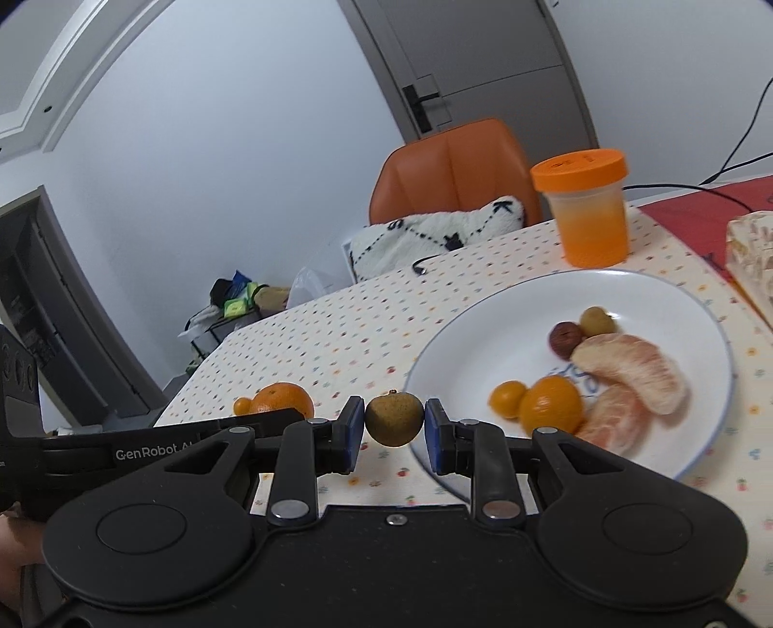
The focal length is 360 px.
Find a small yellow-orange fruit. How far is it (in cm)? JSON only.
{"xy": [508, 397], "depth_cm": 21.2}
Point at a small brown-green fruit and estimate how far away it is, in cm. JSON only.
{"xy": [393, 418], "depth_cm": 13.0}
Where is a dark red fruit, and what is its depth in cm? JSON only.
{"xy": [566, 339], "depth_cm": 23.1}
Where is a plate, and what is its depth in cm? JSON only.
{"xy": [464, 334], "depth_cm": 27.7}
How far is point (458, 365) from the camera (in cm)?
26.3
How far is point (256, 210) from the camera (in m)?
1.782
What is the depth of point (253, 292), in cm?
186.4
